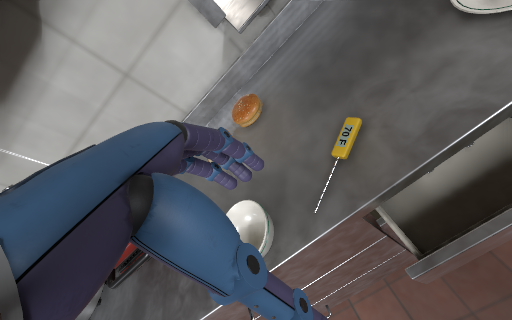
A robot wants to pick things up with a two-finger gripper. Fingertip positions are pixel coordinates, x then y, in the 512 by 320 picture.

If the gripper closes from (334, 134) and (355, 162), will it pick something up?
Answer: Yes

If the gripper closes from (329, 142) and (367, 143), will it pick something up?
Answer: Yes

